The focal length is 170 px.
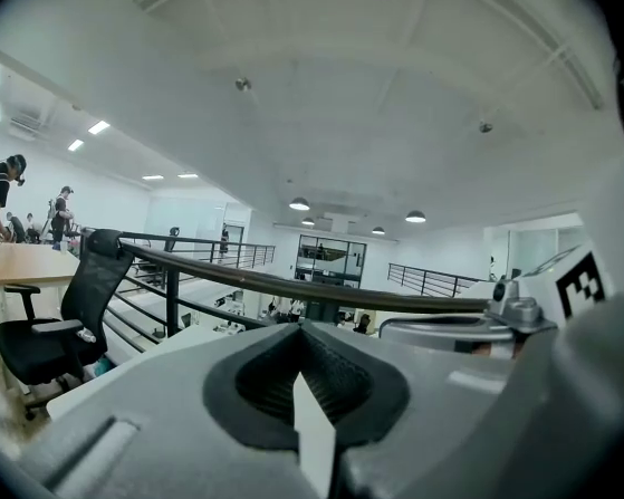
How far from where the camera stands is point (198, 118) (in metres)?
1.871

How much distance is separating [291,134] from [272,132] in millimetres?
432

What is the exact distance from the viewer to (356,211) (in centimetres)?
691.4

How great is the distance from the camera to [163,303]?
2.004m

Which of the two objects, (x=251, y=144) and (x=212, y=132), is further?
(x=251, y=144)

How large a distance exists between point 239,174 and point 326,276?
18.332 ft

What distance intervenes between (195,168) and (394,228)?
7.709 m

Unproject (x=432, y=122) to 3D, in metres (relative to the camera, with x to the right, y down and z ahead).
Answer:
(2.254, -2.295, 2.284)

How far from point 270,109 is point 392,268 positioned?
25.336 feet

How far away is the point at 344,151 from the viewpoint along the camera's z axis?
3.664 metres

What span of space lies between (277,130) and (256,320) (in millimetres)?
3847

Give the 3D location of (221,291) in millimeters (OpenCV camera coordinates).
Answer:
(-2298, 1106, 3907)

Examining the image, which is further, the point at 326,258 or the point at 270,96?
the point at 326,258

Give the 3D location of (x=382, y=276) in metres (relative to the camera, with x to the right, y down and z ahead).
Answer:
(3.290, 1.259, 7.600)

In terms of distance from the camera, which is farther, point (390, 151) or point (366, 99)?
point (390, 151)

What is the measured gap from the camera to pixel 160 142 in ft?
4.825

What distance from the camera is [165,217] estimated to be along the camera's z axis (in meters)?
4.835

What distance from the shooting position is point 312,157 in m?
4.087

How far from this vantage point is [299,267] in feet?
25.089

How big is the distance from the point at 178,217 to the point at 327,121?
566.3 centimetres

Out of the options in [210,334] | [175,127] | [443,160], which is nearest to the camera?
[210,334]

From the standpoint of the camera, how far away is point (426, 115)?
218.9 centimetres

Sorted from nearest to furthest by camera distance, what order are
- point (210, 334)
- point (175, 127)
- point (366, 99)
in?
1. point (210, 334)
2. point (175, 127)
3. point (366, 99)
